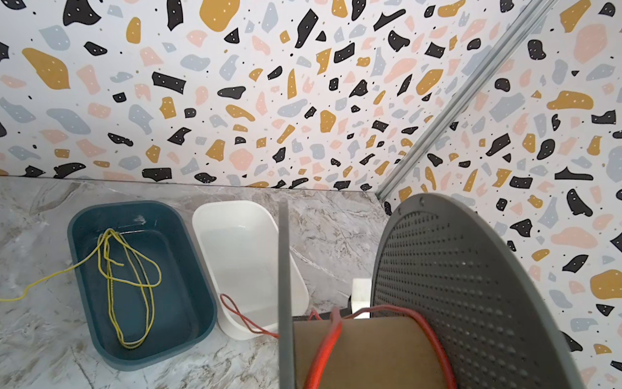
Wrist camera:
Query: Could you estimate how far the surface at [574, 323] is from the camera?
Result: 687 millimeters or so.
Query: Could you estimate how far the surface at [366, 216] is from the camera?
Result: 929 millimeters or so.
Query: Could you estimate how far the surface at [26, 350] is from the camera?
Result: 385 millimeters or so.
Query: Could you estimate how far the surface at [157, 70] is from the camera?
Result: 531 millimeters or so.
Query: Could you estimate how far the surface at [150, 232] is from the camera?
Result: 567 millimeters or so.
Query: Could you estimate how far the surface at [8, 104] is from the camera?
Result: 473 millimeters or so.
Query: Measure the surface at [26, 350] to the surface at [571, 281], straight line.
Result: Looks like 962 millimeters.
Query: How far from the camera would you say the surface at [571, 281] is?
Result: Approximately 697 millimeters.
